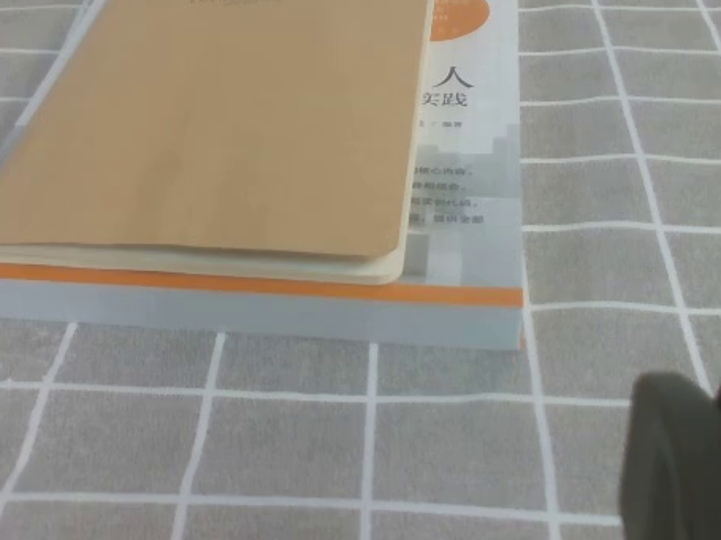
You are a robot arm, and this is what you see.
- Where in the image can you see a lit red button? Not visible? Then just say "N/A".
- N/A
- Are the camera and point (x=230, y=163) less than 0.23 m apart? True or false?
- false
- How far is point (x=389, y=159) from the tan notebook seen at (x=240, y=103)? A rough figure will do. Not visible? Then just say "N/A".
- 0.06 m
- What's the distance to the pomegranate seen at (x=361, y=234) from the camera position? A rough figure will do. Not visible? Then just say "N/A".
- N/A
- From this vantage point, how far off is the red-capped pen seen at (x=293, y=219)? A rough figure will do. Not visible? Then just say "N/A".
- N/A
